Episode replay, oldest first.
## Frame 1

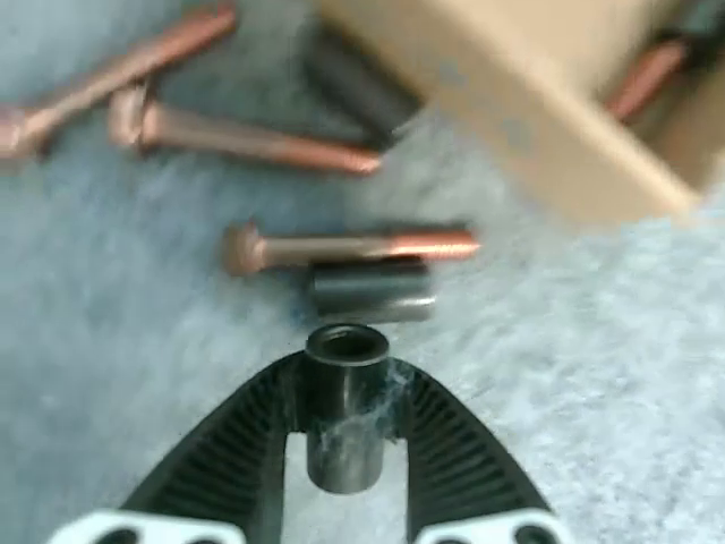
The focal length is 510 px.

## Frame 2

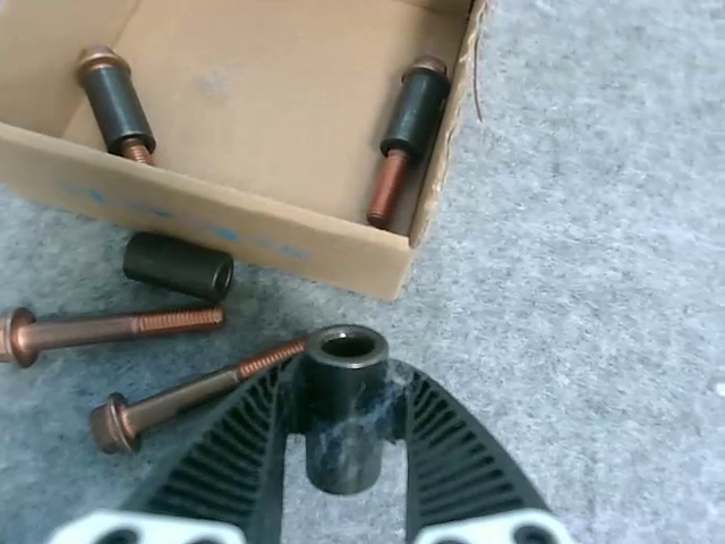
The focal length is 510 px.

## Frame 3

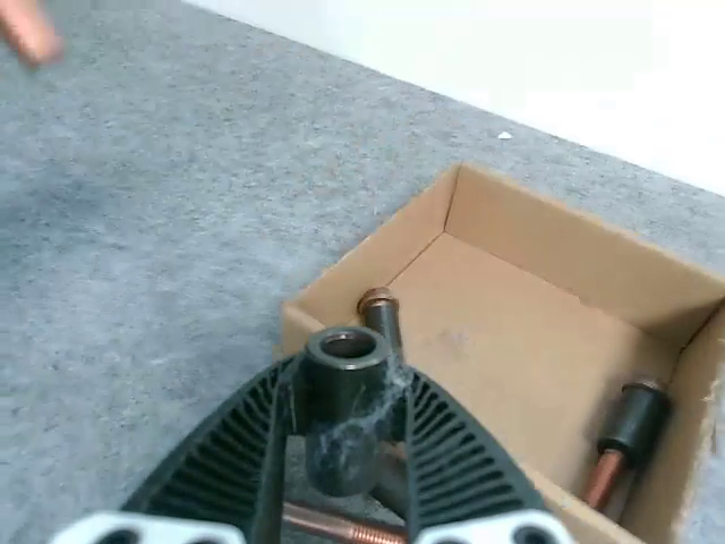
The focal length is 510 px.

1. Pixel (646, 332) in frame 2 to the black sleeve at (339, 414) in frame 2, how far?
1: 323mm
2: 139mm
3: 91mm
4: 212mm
2
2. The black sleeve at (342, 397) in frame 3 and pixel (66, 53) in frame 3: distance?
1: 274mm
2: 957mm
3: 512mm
3
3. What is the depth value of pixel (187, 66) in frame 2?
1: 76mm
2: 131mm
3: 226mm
3
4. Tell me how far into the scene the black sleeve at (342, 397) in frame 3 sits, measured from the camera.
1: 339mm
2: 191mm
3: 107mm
3
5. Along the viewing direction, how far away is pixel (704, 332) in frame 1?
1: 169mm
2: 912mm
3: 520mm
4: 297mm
1
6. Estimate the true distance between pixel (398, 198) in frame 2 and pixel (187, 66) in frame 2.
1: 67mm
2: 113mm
2
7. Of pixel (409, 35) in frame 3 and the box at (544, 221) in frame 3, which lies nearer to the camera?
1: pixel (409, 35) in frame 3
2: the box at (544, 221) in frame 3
2
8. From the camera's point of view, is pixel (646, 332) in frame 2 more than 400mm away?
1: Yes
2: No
2
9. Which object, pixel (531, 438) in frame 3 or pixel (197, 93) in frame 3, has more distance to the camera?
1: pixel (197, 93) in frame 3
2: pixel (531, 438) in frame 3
1
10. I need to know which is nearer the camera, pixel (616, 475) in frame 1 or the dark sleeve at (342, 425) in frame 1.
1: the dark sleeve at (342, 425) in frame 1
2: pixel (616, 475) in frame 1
1
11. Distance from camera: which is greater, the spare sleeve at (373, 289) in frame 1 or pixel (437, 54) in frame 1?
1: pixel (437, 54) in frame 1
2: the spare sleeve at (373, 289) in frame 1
2
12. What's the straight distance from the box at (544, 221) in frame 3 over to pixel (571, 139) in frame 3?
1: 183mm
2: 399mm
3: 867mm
1
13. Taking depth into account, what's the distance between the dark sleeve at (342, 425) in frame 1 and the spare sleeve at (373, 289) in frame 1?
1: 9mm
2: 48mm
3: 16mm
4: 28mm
2
